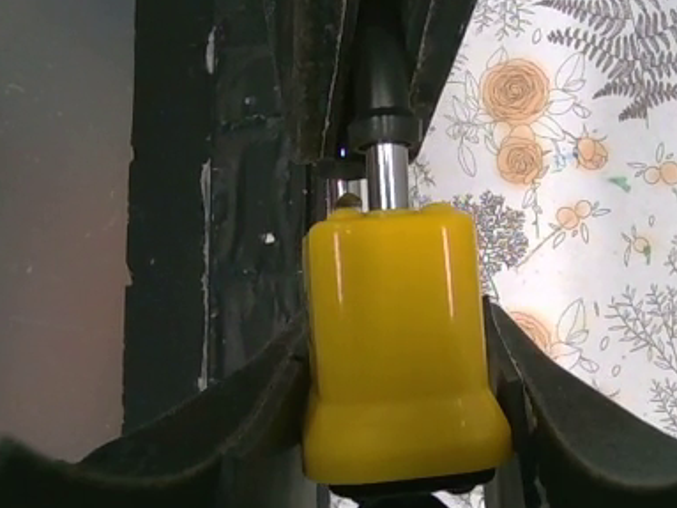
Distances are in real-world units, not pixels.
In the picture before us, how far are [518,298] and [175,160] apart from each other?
0.230 meters

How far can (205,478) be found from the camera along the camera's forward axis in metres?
0.062

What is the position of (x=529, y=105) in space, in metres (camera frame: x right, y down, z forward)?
(0.110, -0.086, 0.390)

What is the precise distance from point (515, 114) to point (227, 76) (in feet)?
0.606

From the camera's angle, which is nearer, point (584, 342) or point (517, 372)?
point (517, 372)

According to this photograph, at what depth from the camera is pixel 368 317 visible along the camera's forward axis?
0.093 metres

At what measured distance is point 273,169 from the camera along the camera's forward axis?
43.4 cm

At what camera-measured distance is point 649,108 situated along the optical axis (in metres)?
0.370

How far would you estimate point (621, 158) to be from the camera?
37.2 centimetres

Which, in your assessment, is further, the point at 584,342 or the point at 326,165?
the point at 584,342

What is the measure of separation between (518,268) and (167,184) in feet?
0.739

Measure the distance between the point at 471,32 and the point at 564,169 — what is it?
100mm

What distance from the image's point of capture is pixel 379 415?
0.092m

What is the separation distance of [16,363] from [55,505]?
1.536ft

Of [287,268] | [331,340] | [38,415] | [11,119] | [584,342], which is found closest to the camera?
[331,340]

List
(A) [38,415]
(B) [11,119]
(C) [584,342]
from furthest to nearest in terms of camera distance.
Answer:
(B) [11,119] > (A) [38,415] > (C) [584,342]

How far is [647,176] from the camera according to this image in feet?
1.202

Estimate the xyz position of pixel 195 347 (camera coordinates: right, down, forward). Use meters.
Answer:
(-0.085, 0.056, 0.431)

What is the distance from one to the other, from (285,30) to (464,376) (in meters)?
0.056

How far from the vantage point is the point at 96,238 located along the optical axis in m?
0.462

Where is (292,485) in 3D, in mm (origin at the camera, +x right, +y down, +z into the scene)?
(-6, 33, 102)

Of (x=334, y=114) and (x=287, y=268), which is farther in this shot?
(x=287, y=268)

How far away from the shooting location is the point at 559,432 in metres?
0.079
